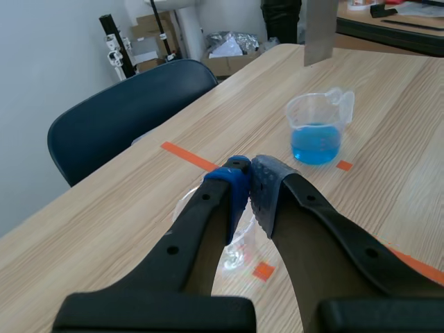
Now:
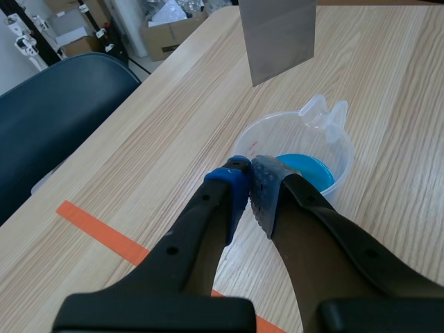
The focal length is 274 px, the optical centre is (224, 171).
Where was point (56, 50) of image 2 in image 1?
[133, 66]
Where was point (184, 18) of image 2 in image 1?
[240, 54]
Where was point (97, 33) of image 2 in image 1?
[168, 56]
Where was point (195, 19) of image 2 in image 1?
[249, 56]
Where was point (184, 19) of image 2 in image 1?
[239, 55]
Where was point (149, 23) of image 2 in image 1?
[210, 54]
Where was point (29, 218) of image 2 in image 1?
[142, 149]
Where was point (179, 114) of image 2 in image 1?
[244, 103]
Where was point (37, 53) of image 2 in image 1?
[121, 64]
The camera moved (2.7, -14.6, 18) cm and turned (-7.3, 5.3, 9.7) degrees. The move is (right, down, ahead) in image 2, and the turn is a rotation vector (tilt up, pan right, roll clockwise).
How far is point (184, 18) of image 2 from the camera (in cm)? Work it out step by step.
In image 1: (240, 54)
Lens distortion: small
Corrected for the turn = (240, 54) rotated by (7.3, -5.3, -9.7) degrees = (191, 11)
Shift in x = 191 - 184 = 7 px, too small to triangulate
Depth ~ 182.9 cm
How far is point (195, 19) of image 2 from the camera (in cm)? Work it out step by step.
In image 1: (249, 56)
Lens distortion: small
Corrected for the turn = (249, 56) rotated by (7.3, -5.3, -9.7) degrees = (200, 12)
Shift in y = 12 - 19 = -7 px, too small to triangulate
Depth ~ 176.9 cm
